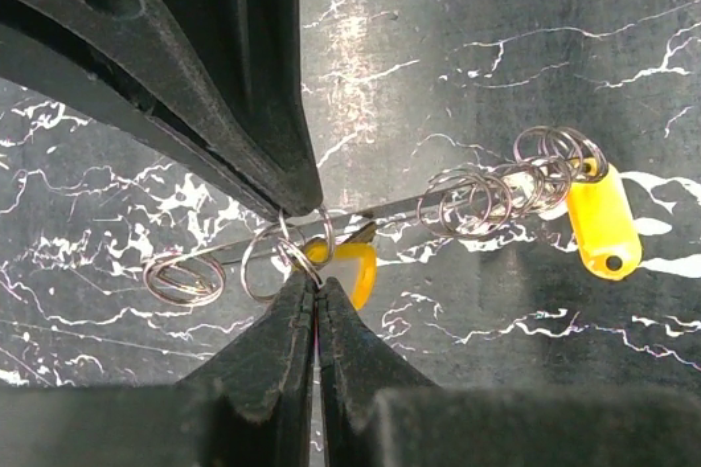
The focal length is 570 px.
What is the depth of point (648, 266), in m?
0.222
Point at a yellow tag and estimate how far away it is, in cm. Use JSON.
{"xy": [601, 217], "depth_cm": 21.7}
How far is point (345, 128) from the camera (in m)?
0.289
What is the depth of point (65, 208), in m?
0.405
